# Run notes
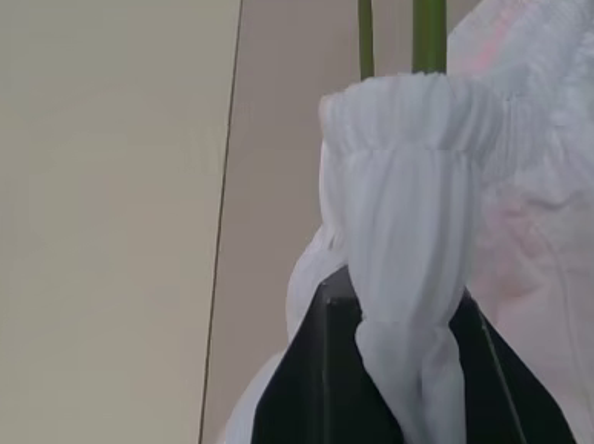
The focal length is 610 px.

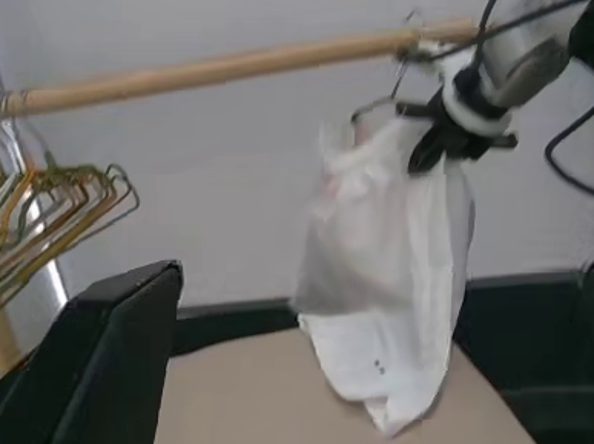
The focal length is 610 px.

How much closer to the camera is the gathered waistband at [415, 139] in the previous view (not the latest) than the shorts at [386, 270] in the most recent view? 54.2 centimeters
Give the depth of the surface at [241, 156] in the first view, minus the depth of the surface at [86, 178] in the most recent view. -46.6 centimeters
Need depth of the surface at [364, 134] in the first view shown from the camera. 6.7 centimeters
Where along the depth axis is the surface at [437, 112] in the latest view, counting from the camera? 53.4 centimeters
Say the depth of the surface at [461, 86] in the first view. 6.5 centimeters
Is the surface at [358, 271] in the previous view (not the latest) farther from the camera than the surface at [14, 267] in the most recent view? no
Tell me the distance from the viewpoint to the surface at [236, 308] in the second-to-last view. 27.9 centimeters
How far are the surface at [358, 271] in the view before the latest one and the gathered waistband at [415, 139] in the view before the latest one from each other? 1.5 centimeters
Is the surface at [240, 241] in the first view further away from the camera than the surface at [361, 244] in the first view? yes
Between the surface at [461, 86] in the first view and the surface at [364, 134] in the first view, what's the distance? 1.2 centimeters
